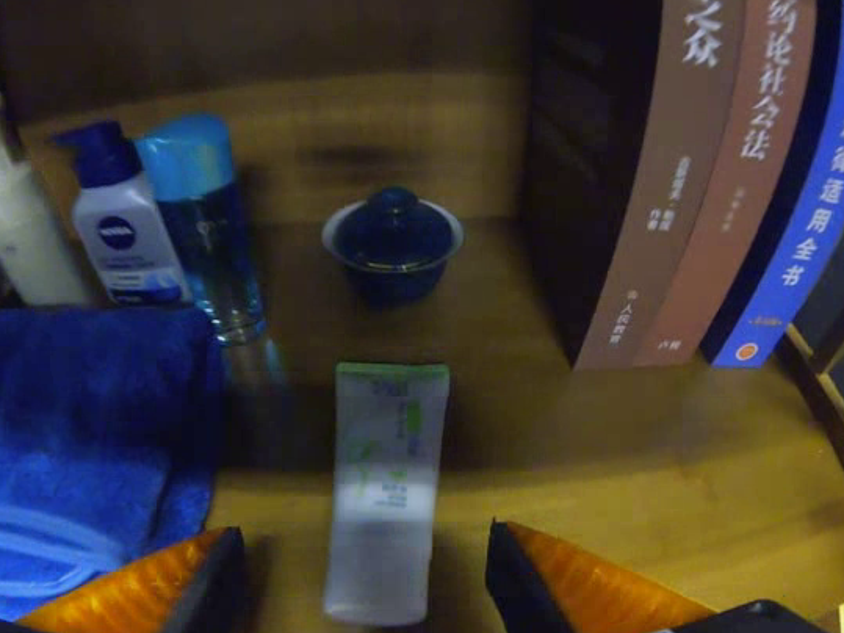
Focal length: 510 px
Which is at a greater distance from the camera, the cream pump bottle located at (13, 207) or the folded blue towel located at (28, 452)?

cream pump bottle

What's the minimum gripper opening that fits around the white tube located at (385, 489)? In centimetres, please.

4

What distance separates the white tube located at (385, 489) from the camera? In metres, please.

0.20

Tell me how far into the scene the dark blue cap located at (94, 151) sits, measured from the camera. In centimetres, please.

22

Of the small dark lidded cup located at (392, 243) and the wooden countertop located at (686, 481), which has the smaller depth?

wooden countertop

